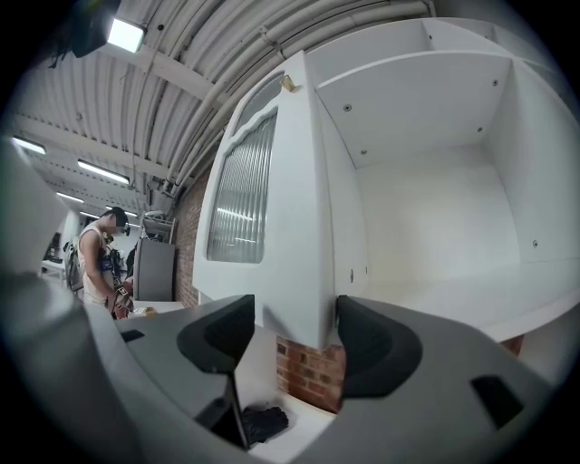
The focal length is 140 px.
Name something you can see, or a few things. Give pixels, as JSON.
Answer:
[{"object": "ribbed glass pane", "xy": [245, 198]}, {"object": "shelf", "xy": [426, 227]}]

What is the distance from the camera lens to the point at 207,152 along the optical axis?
4.431ft

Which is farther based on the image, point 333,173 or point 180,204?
point 180,204

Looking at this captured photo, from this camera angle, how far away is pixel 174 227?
2.149 m

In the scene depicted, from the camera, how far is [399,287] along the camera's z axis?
253mm

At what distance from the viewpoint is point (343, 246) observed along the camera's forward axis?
11.5 centimetres

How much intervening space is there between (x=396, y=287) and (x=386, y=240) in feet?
0.372

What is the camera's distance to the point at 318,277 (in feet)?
0.309

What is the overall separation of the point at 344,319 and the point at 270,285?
2.53 inches

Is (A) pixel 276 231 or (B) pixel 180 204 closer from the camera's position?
(A) pixel 276 231

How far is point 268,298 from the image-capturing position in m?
0.104

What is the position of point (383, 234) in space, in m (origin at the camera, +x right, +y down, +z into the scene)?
(0.221, 0.010, 0.292)

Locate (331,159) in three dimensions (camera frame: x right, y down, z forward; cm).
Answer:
(3.8, -6.9, 12.2)

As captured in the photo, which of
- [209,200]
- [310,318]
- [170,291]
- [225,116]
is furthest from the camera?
[170,291]

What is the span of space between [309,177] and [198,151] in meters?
1.887

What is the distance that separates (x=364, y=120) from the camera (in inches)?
8.13

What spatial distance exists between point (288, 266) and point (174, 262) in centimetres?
267.7

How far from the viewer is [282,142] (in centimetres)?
13.5
